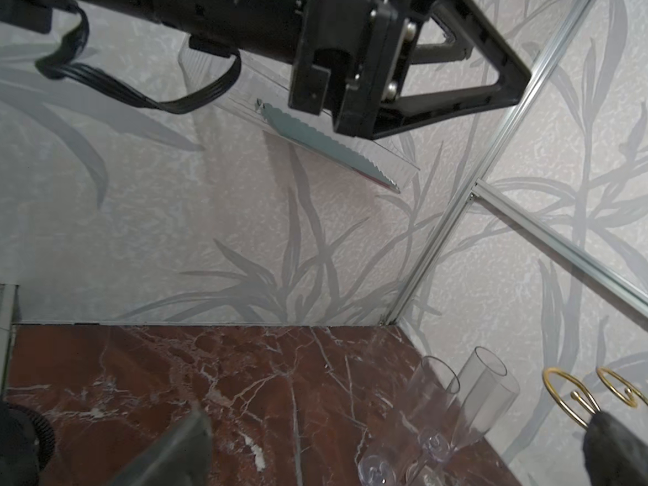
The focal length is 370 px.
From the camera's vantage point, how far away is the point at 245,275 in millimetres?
729

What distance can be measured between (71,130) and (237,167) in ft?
0.65

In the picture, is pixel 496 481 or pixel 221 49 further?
pixel 496 481

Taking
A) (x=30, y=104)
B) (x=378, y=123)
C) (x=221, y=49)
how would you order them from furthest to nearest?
(x=30, y=104) > (x=221, y=49) > (x=378, y=123)

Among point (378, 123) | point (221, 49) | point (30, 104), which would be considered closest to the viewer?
point (378, 123)

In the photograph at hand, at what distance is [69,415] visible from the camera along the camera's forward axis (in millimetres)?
463

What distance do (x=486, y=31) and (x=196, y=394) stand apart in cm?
53.7

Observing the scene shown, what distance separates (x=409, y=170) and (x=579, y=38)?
0.47 metres

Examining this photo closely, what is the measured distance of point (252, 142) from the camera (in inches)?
23.30

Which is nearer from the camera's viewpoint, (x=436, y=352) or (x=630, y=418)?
(x=630, y=418)

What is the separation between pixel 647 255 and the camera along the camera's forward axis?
576 millimetres

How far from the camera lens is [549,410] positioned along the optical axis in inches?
26.67

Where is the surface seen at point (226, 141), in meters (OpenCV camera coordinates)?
(-0.138, -0.142, 0.577)

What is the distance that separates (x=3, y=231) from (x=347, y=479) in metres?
0.52

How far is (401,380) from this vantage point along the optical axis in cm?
76.4

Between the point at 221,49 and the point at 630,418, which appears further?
the point at 630,418

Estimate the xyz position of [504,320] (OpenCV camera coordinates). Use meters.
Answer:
(0.393, 0.160, 0.770)

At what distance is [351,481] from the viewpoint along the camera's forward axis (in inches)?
21.05

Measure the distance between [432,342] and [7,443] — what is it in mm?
786

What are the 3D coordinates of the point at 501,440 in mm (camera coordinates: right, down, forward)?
(368, 382, 745)

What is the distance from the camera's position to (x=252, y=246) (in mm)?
699

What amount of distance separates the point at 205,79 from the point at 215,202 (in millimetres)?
179

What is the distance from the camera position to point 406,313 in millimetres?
984
